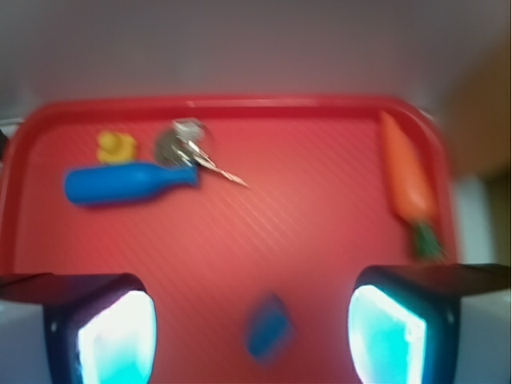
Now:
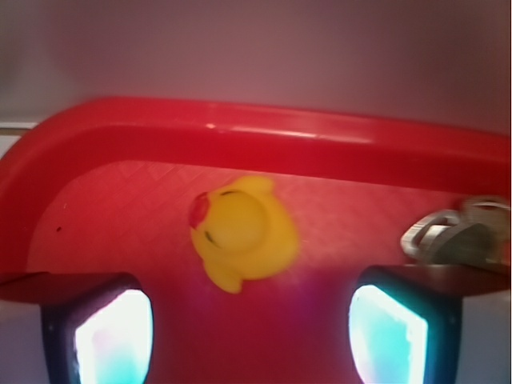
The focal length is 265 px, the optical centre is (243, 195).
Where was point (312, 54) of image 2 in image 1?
[106, 81]
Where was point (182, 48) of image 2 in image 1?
[68, 85]
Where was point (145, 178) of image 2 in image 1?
[66, 133]
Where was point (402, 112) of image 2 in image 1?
[148, 94]
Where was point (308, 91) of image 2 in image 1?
[113, 92]
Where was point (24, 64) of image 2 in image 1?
[19, 96]
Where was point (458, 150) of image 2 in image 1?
[168, 104]
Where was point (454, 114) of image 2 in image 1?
[165, 92]
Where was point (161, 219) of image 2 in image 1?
[71, 146]
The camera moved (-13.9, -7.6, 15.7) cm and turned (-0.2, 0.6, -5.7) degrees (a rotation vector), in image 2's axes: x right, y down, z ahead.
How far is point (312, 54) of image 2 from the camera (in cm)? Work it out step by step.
Match in image 1: (106, 81)
Lens distortion: too large to triangulate
Depth ≈ 7.8 cm
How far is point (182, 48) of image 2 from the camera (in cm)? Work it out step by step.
Match in image 1: (68, 85)
Lens distortion: too large to triangulate
Depth ≈ 8.1 cm
